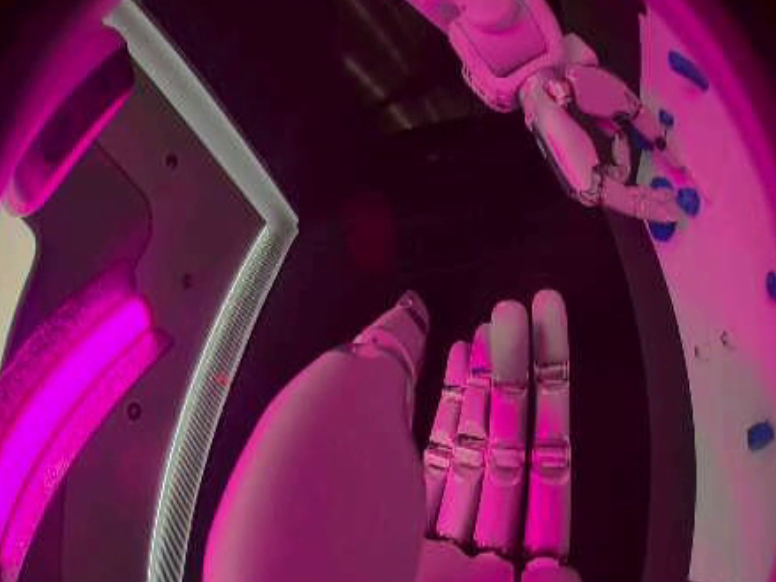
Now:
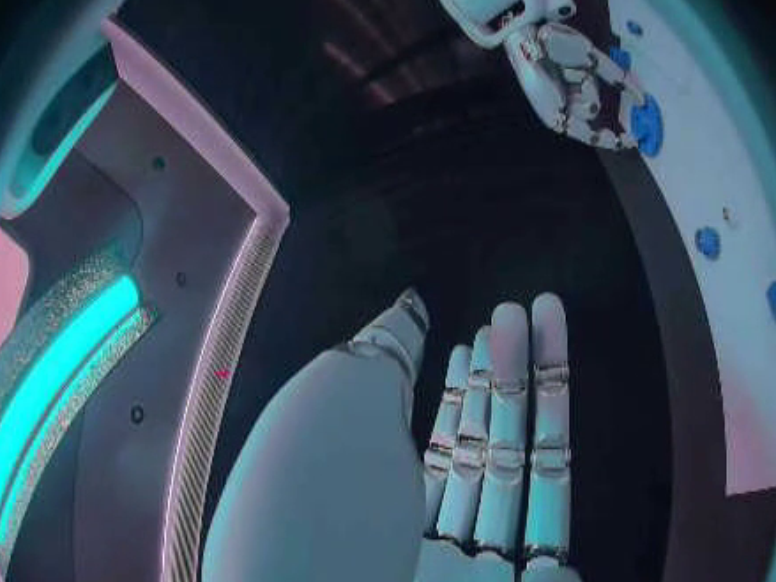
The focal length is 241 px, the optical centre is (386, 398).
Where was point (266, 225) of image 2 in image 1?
[274, 234]
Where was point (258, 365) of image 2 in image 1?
[259, 375]
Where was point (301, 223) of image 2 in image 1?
[307, 234]
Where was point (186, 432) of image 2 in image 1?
[181, 434]
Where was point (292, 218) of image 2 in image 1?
[300, 229]
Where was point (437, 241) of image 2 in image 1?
[443, 274]
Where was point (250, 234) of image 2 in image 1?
[257, 241]
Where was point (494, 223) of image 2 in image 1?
[499, 262]
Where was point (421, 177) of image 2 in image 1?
[431, 206]
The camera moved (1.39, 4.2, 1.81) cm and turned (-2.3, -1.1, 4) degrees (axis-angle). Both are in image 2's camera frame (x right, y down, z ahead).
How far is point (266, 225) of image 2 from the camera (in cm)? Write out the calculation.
Same point in image 1: (274, 234)
Lens distortion: too large to triangulate
Estimated depth ≈ 141.5 cm
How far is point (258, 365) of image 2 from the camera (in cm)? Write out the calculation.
Same point in image 1: (259, 375)
Lens distortion: too large to triangulate
Estimated depth ≈ 119.4 cm
